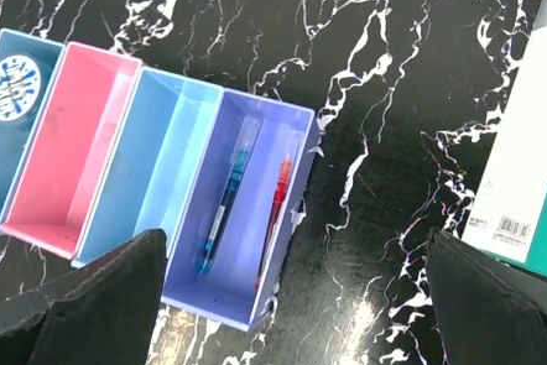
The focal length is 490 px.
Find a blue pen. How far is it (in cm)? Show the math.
Position in the image: (248, 135)
Edges: (203, 274), (252, 120)
Size in the image = √((252 - 203)² + (274 - 120)²) = 162 px
Real size ≈ 14.3 cm
Distance = focal length · real size / size in the image = 490 · 14.3 / 162 = 43.3 cm
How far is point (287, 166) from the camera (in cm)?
42.1
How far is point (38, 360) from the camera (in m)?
0.078
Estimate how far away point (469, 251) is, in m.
0.121
